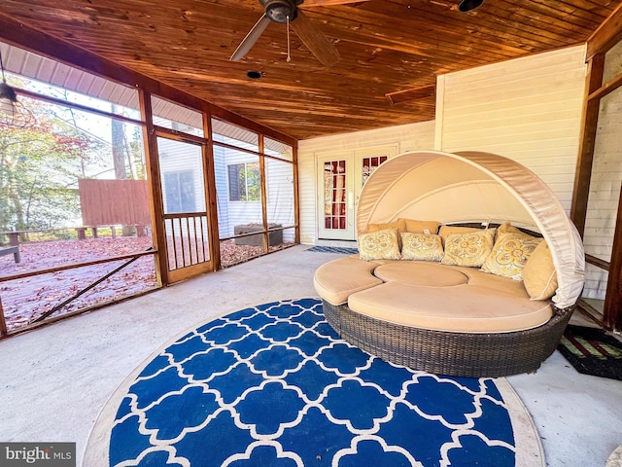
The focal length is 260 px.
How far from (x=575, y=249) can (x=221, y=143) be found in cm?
484

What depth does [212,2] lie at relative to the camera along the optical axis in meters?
2.13

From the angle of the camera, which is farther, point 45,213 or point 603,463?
point 45,213

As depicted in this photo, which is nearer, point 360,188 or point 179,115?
point 179,115

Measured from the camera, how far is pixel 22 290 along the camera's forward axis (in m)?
3.85

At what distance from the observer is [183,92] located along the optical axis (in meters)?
3.95

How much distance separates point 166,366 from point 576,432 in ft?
8.52

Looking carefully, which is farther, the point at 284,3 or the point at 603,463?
the point at 284,3

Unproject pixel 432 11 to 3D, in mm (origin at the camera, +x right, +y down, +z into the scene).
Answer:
(1086, -1978, 2320)

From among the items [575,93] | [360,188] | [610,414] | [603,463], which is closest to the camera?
[603,463]

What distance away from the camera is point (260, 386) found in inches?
69.4

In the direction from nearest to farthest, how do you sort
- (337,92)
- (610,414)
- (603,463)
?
(603,463) < (610,414) < (337,92)

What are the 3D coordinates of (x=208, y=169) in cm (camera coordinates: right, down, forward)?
(-176, -109, 447)

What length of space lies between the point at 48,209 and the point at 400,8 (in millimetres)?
4036

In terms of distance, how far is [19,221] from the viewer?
103 inches

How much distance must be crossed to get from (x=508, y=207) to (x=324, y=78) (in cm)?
289

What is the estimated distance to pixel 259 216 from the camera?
7910 millimetres

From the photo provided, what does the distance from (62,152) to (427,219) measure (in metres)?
4.56

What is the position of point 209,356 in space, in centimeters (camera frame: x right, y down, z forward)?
(-83, 100, 212)

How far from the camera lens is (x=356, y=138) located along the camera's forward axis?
21.3ft

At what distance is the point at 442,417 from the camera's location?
1488mm

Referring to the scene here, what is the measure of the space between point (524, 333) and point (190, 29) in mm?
3714

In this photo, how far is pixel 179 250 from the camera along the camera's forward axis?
18.4ft
